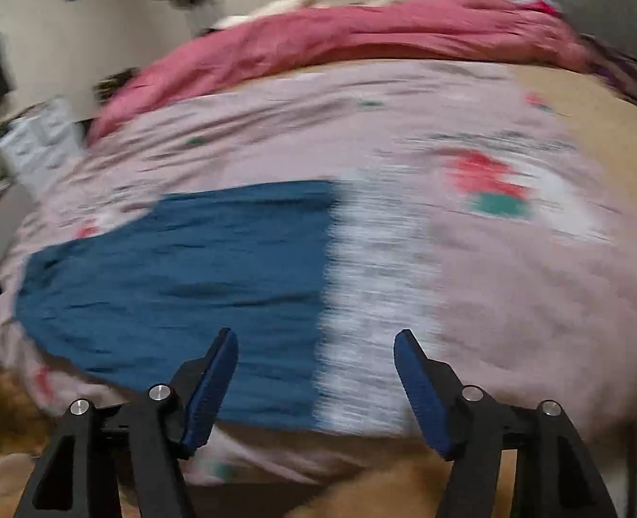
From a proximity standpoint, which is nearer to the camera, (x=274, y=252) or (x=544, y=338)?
(x=544, y=338)

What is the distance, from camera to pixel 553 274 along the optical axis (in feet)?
0.54

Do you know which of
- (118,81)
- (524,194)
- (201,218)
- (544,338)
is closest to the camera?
(544,338)

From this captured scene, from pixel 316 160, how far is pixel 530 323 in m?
0.28

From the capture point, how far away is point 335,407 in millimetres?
159

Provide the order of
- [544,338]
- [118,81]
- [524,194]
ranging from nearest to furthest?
1. [544,338]
2. [524,194]
3. [118,81]

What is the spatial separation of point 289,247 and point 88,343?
0.723ft

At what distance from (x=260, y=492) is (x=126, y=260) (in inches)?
10.04

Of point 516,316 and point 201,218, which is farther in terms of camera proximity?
point 201,218

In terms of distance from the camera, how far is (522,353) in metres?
0.14

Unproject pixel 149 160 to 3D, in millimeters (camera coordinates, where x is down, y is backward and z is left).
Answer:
(-184, -462, 313)

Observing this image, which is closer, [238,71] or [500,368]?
[500,368]

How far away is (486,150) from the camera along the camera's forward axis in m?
0.28

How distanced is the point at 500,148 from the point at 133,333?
424 mm

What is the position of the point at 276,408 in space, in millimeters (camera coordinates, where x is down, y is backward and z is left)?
(92, -164, 26)

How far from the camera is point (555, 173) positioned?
23.3cm

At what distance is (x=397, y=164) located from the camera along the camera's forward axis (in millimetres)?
290

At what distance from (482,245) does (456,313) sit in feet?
0.21

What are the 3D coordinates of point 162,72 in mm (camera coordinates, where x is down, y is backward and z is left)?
(-616, -728, 513)

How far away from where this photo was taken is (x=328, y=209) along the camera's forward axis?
0.25 m

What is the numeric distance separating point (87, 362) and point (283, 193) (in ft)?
0.82

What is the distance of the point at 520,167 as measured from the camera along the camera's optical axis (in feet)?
0.82

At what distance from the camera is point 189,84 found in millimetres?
723
